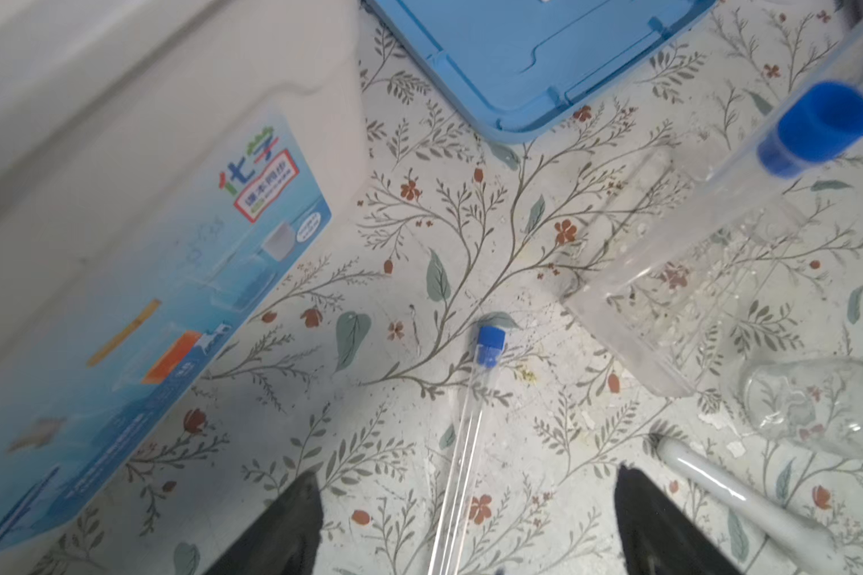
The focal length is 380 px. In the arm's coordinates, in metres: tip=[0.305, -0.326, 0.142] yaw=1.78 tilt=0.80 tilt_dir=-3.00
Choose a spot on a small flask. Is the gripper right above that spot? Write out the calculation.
Small flask: pixel (850, 409)
Spot straight below the gripper: (448, 450)
Gap right in the image ≈ 0.183 m
Gap up in the image ≈ 0.018 m
Image right, in the arm's axes = (cos(yaw), sin(yaw)) = (cos(1.78), sin(1.78)) = (-0.208, 0.978)
Image up, in the arm's axes = (-sin(yaw), cos(yaw)) = (-0.978, -0.208)
Move = gap right × image right + gap up × image up = 0.183 × (-0.208, 0.978) + 0.018 × (-0.978, -0.208) = (-0.056, 0.175) m
Target = tip + move = (0.305, -0.326) + (-0.056, 0.175) = (0.249, -0.151) m
Distance to move = √((-0.056)² + 0.175²) = 0.184 m
Lined up (within 0.02 m)? 0.184 ≥ 0.02, so no
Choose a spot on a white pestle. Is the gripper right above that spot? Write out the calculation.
White pestle: pixel (808, 542)
Spot straight below the gripper: (448, 450)
Gap right in the image ≈ 0.183 m
Gap up in the image ≈ -0.041 m
Image right, in the arm's axes = (cos(yaw), sin(yaw)) = (cos(1.78), sin(1.78)) = (-0.208, 0.978)
Image up, in the arm's axes = (-sin(yaw), cos(yaw)) = (-0.978, -0.208)
Move = gap right × image right + gap up × image up = 0.183 × (-0.208, 0.978) + (-0.041) × (-0.978, -0.208) = (0.002, 0.188) m
Target = tip + move = (0.305, -0.326) + (0.002, 0.188) = (0.307, -0.138) m
Distance to move = √(0.002² + 0.188²) = 0.188 m
Lined up (within 0.02 m)? 0.188 ≥ 0.02, so no
